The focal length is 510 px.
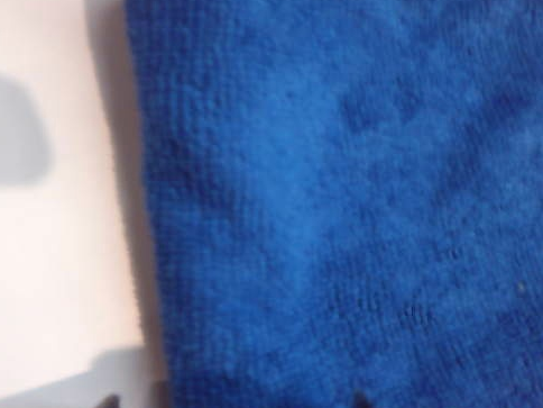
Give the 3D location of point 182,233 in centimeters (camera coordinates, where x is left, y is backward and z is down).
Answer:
(1.8, -10.3, 0.6)

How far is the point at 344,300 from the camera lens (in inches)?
4.74

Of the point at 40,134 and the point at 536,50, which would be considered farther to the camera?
the point at 536,50

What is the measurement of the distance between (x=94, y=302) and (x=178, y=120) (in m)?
0.046

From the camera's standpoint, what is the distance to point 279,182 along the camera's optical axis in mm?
110

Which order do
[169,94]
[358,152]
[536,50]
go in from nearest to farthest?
[169,94], [358,152], [536,50]

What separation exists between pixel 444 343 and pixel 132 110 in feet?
0.316

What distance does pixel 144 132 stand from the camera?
0.104 meters

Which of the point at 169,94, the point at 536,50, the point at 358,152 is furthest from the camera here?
the point at 536,50

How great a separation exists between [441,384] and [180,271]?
0.070m

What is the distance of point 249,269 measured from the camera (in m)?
0.106

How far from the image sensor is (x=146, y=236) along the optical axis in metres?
0.121

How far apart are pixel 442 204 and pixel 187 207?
71mm

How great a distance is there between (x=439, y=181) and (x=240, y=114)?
63 mm

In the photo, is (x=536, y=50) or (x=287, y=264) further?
(x=536, y=50)

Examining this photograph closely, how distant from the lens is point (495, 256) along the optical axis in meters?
0.138

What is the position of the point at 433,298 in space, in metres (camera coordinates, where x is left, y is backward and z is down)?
(-0.041, -0.129, 0.024)

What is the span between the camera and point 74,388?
0.365ft

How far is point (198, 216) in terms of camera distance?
0.337 ft

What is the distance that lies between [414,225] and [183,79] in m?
0.070

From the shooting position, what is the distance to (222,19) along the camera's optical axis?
0.099 metres

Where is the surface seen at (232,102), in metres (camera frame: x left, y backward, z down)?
(0.008, -0.102, -0.020)
